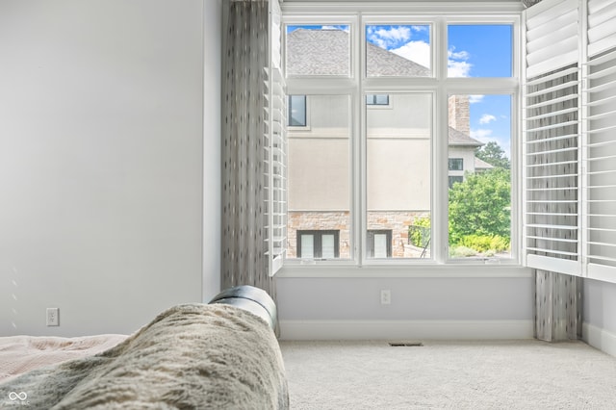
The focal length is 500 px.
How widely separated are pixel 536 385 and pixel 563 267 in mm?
1060

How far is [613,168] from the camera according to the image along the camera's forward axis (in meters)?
3.36

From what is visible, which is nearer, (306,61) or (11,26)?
(11,26)

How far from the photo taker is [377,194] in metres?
4.02

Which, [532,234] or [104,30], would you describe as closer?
[104,30]

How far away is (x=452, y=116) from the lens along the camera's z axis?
4.04 metres

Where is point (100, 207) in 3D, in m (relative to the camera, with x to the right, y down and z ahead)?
(-1.28, 0.01, 3.08)

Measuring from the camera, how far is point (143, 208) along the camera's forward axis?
121 inches

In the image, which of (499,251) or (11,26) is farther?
(499,251)

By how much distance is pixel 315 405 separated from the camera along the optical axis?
260 centimetres

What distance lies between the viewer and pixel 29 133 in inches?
121

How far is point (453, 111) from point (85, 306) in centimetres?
306

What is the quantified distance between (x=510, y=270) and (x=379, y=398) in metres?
1.79

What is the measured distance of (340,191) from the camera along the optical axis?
13.2 ft

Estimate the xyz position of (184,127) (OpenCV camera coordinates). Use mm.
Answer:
(-767, -481, 3092)

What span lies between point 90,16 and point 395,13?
2.24m

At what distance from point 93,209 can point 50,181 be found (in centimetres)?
31

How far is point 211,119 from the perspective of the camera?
3.37 metres

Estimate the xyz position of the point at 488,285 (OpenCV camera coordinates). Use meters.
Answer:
(1.42, 0.63, 3.92)

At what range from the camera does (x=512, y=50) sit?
158 inches

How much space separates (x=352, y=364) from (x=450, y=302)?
3.59 feet
